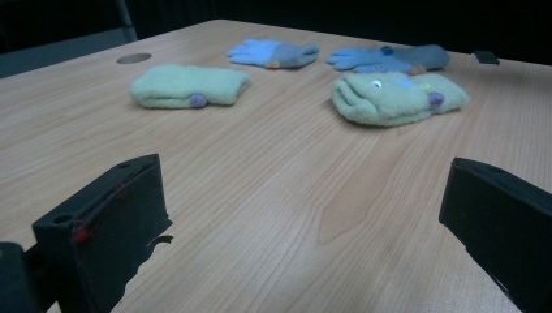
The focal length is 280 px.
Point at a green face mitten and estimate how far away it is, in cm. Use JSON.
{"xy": [380, 99], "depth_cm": 23.2}
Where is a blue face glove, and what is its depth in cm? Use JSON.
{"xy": [267, 54], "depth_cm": 37.5}
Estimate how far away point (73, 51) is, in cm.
145.8
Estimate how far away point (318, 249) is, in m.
0.148
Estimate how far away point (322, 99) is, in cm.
28.6
